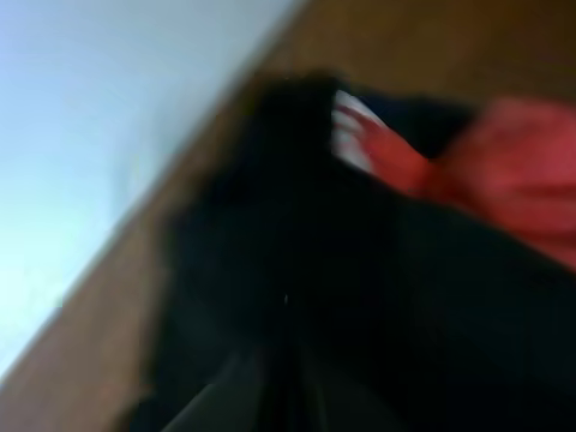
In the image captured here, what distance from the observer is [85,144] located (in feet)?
1.003

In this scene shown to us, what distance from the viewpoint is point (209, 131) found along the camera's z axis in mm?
330

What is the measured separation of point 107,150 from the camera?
1.047 ft

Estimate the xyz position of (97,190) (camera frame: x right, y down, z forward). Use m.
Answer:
(-0.168, -0.023, 0.344)

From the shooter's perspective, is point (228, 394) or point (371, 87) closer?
point (228, 394)

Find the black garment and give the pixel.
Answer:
[450,313]

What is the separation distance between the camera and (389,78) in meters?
0.246

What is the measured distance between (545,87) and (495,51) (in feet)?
0.114

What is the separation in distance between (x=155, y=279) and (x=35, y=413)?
224 mm

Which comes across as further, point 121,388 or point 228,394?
point 121,388

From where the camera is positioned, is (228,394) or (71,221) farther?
(71,221)

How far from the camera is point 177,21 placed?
0.896ft

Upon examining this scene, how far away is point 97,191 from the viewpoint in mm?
345

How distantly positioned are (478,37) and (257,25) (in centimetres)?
16.7

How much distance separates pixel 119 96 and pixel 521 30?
266mm

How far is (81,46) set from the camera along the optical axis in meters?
0.253

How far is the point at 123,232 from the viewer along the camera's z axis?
373 mm

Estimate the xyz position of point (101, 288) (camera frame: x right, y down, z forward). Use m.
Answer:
(-0.181, 0.070, 0.376)
